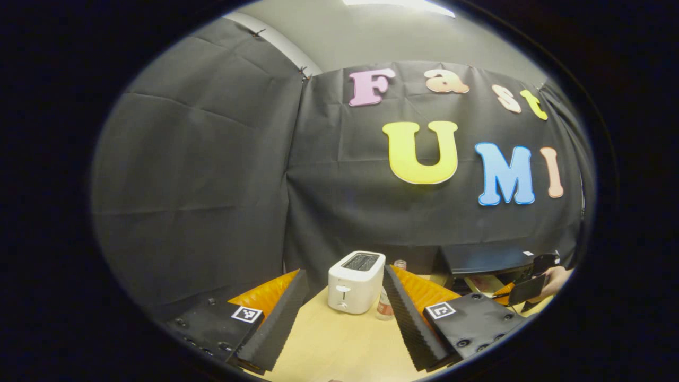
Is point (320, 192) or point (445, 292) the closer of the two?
point (445, 292)

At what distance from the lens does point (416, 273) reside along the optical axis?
65.3 cm

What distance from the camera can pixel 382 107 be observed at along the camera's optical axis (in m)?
0.79

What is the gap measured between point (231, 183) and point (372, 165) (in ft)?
2.00

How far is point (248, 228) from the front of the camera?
619 millimetres

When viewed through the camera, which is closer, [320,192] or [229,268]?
[229,268]

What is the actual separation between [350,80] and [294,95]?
397 mm

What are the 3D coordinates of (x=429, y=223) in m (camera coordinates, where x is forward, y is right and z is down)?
(0.636, 0.384, 0.140)

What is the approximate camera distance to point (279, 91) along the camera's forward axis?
32.24 inches

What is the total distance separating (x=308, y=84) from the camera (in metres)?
1.01

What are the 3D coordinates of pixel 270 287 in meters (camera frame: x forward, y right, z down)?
(0.103, -0.052, 0.080)

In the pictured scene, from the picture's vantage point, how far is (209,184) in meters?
0.49

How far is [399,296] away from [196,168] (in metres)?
0.68

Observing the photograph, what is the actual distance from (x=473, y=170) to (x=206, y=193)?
3.536 ft

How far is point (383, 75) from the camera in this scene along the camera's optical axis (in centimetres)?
81.9

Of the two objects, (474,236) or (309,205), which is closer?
(474,236)

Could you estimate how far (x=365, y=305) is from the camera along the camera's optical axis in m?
0.40
